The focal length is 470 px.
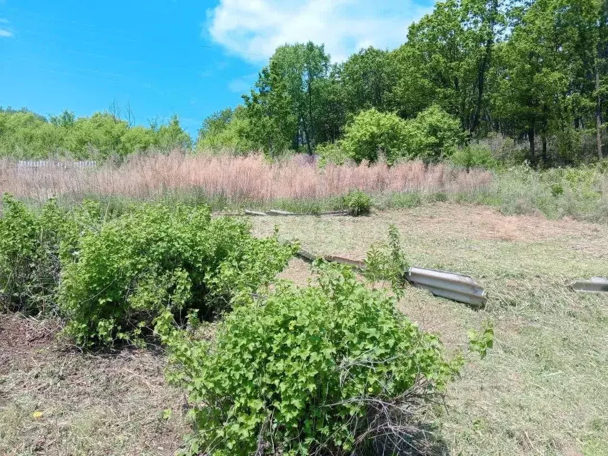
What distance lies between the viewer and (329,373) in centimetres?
193

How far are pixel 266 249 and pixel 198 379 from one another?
181cm

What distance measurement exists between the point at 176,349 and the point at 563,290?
13.4 ft

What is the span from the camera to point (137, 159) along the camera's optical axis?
10086 mm

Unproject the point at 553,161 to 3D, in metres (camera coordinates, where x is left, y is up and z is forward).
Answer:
(-14.22, 3.80, 27.02)

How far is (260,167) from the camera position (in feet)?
34.7

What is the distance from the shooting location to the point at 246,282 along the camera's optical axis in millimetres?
3301

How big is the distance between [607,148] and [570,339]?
2736cm

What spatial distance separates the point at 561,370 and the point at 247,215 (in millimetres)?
5997

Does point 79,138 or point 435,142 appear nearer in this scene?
point 435,142

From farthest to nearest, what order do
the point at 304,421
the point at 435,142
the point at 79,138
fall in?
the point at 79,138, the point at 435,142, the point at 304,421

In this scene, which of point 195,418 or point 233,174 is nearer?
point 195,418

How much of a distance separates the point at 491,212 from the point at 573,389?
7932 mm

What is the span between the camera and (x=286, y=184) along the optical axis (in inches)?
403

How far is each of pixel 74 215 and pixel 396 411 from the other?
3994 mm

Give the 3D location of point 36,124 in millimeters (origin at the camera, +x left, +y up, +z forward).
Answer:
(22058, 8495, 39125)

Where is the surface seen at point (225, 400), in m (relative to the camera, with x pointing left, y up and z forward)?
(0.35, -0.77, 2.12)

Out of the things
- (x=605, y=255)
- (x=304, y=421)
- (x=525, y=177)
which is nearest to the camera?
(x=304, y=421)

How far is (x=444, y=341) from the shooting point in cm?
386

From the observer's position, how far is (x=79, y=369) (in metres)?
3.32

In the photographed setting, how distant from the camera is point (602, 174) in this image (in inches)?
599

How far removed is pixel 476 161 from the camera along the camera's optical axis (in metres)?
17.2

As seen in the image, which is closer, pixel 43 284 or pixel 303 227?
pixel 43 284
